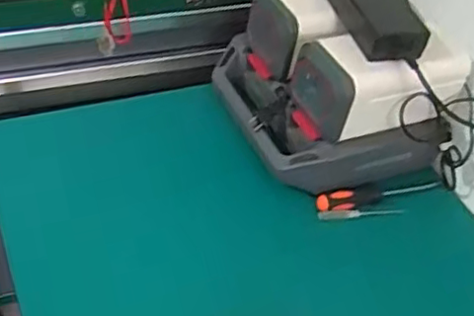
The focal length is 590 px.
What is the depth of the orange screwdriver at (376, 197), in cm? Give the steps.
Opposite edges: (315, 199), (440, 186)
Physical size parallel to the image plane ≈ 16.7 cm
Apparent size = √((440 - 315)² + (199 - 186)²) = 126 px
Distance from the camera = focal length × physical size / apparent size = 590 × 16.7 / 126 = 78.2 cm
